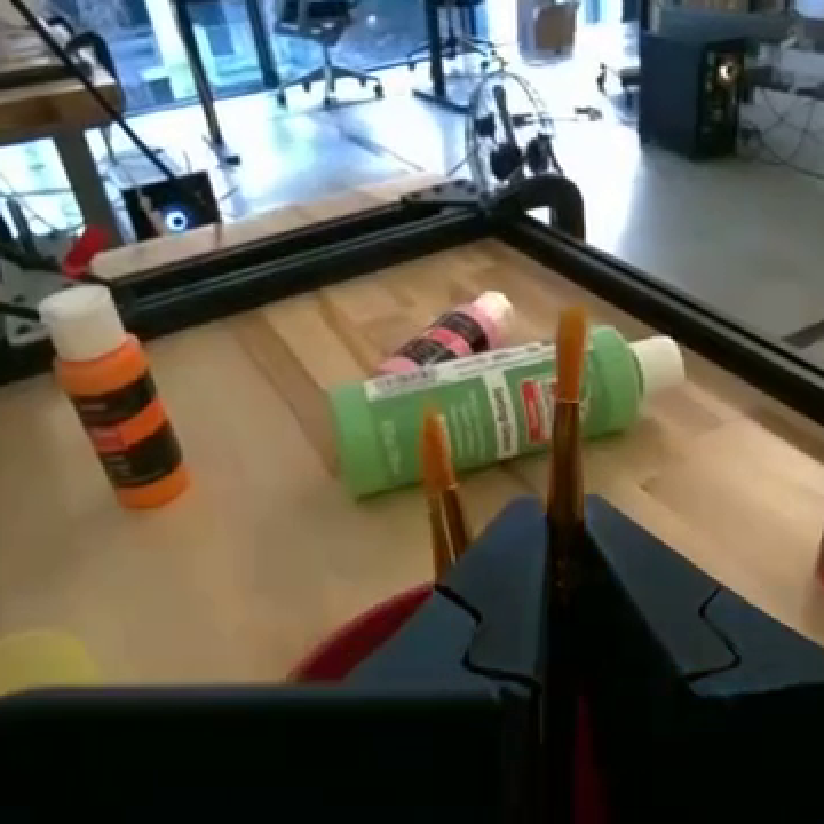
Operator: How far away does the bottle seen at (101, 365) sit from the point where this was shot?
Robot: 11.8 inches.
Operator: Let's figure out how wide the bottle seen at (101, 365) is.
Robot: 1.2 inches.
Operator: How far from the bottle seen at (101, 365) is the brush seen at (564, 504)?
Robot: 10.4 inches.
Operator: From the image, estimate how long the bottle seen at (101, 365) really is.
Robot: 3.9 inches.
